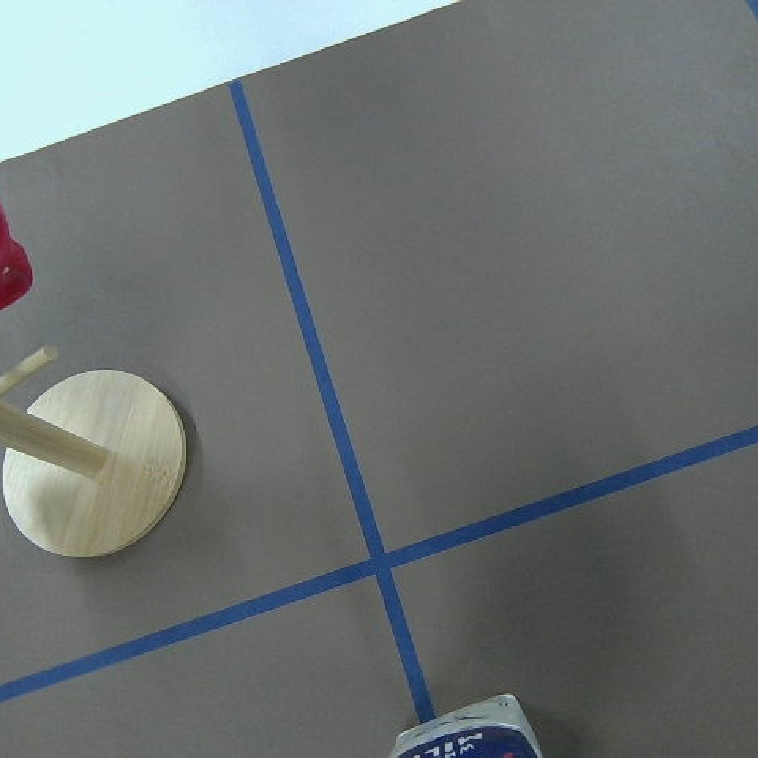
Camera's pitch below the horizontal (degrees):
71
